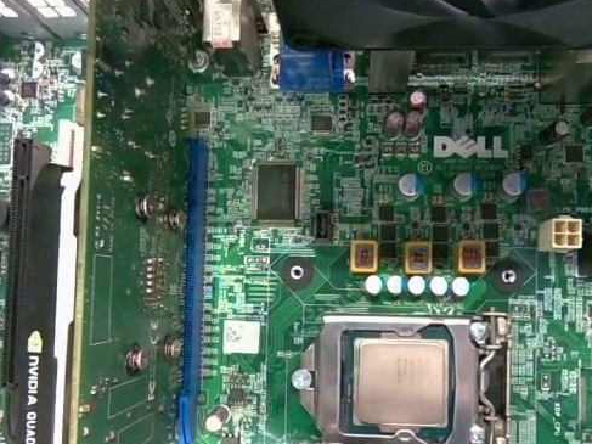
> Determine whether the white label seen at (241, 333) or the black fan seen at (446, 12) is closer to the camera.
black fan
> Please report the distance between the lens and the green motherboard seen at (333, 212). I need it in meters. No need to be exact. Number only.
0.17
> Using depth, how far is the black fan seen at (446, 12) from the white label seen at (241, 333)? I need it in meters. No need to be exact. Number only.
0.12
